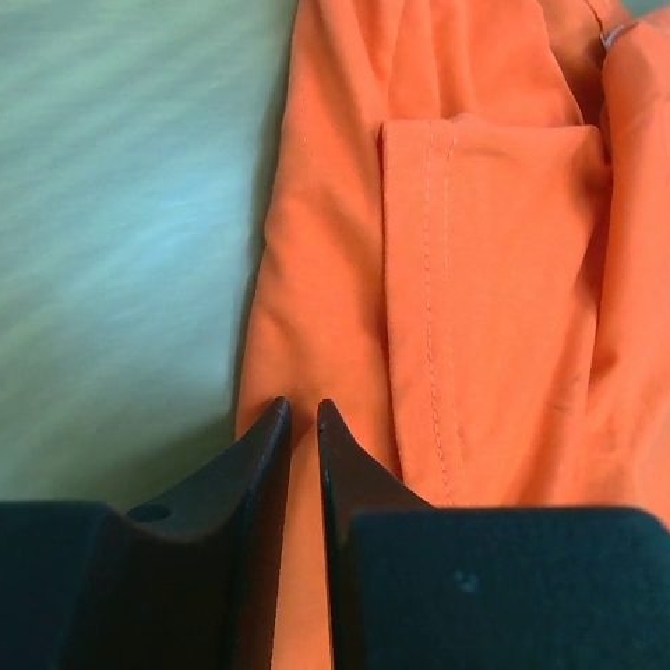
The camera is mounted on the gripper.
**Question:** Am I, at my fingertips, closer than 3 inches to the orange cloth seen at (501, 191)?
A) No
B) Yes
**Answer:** A

